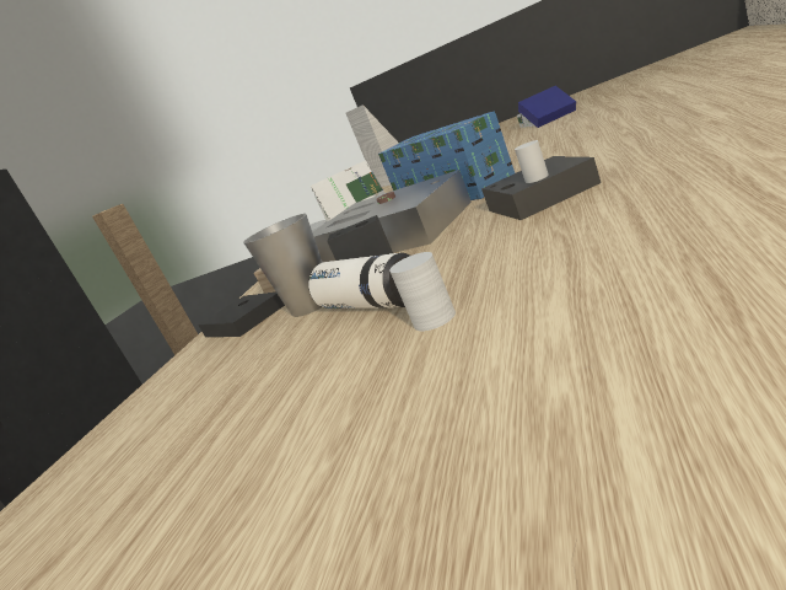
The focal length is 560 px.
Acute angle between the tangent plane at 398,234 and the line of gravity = 0 degrees
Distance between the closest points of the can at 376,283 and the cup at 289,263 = 1.6 centimeters
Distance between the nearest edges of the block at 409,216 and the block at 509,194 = 5.6 centimeters
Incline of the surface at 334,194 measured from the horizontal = 66 degrees
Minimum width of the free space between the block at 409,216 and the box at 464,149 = 0.8 centimeters
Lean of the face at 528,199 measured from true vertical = 0 degrees
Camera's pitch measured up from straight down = 72 degrees
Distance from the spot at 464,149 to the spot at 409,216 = 17.1 centimeters
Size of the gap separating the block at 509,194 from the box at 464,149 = 8.6 centimeters
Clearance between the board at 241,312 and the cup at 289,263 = 3.6 centimeters
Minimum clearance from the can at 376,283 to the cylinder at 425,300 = 3.0 centimeters
